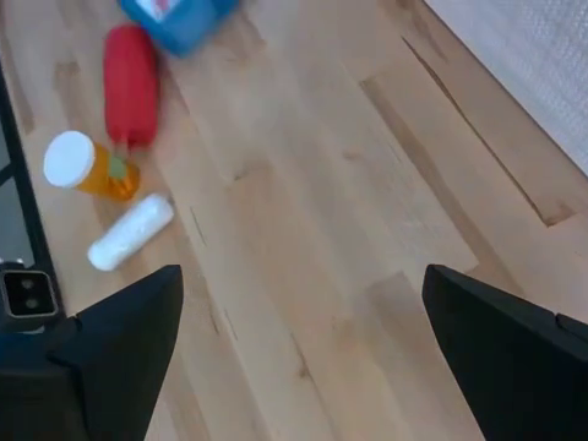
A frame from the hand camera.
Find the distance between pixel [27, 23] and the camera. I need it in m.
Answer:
0.454 m
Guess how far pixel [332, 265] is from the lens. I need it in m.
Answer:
0.288 m
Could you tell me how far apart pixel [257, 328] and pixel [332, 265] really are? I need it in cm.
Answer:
7.3 cm
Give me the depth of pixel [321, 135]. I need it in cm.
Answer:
31.0 cm
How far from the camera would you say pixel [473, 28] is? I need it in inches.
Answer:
10.2 in
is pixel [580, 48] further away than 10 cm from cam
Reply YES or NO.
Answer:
YES
